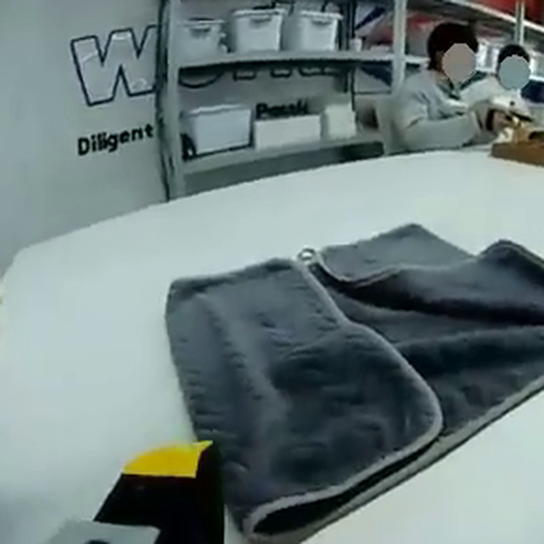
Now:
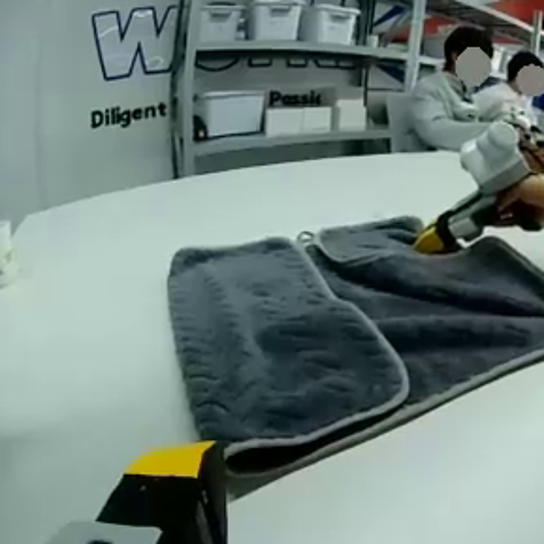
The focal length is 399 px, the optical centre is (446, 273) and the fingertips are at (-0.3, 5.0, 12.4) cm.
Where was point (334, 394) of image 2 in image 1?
[362, 435]
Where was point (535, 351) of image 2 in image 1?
out of view
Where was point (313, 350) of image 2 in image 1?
[332, 385]
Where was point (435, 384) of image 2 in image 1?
[469, 410]
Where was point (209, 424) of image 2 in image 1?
[230, 485]
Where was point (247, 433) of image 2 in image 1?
[273, 491]
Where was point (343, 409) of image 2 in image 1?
[375, 451]
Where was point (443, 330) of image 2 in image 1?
[468, 348]
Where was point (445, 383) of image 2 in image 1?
[478, 407]
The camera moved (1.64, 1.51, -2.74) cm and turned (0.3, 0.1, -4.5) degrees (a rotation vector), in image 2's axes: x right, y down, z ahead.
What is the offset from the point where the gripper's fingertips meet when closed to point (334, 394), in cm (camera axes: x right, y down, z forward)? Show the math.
In image 1: (362, 435)
Lens distortion: too large to triangulate
Estimated depth ≈ 26.0 cm
Right of the camera ≈ -7.8 cm
Down from the camera ≈ 8.4 cm
From the fingertips = (right, down, depth) - fingertips = (-7.8, 8.4, 26.0) - (-0.3, 5.0, 12.4) = (-7.5, 3.4, 13.6) cm
Between the fingers? no
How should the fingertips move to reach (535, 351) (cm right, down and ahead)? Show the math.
In image 1: out of view, so can't triangulate
Estimated depth ≈ 35.0 cm
Right of the camera ≈ 8.0 cm
Down from the camera ≈ 7.0 cm
From the fingertips = (right, down, depth) - fingertips = (8.0, 7.0, 35.0) - (-0.3, 5.0, 12.4) = (8.3, 2.0, 22.6) cm
Between the fingers? no
